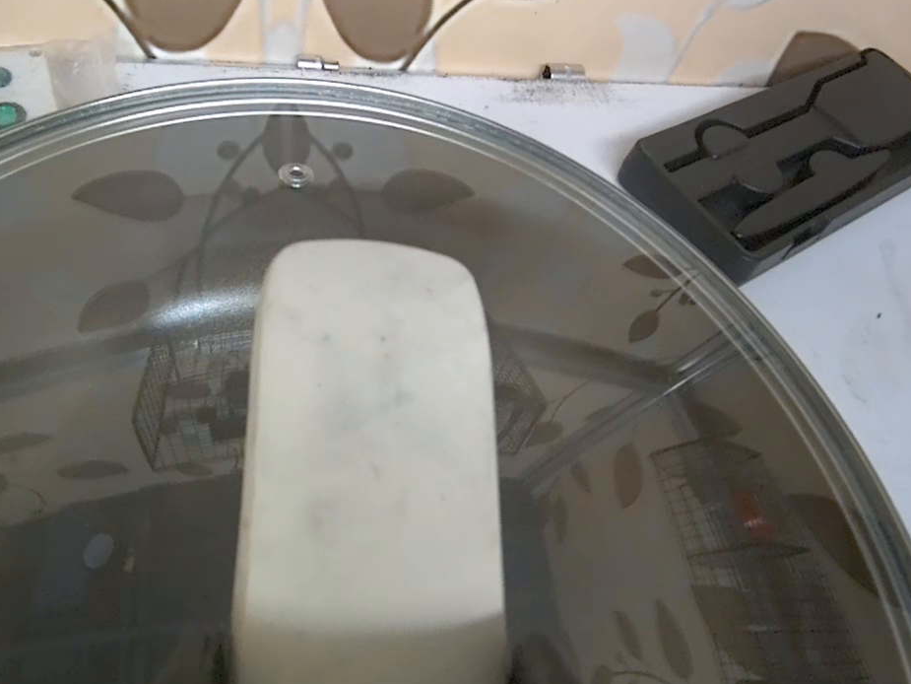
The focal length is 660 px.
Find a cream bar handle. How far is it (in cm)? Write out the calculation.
Position in the image: (369, 422)
Edges: (235, 560), (503, 575)
Apparent span = √((503 − 235)² + (575 − 560)²) = 268 px
Physical span ≈ 3.8 cm
Depth = focal length × physical span ÷ apparent span = 660 × 3.8 ÷ 268 = 9.4 cm
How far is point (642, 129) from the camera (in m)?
0.42
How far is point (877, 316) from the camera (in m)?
0.35
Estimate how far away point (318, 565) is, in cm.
9.0
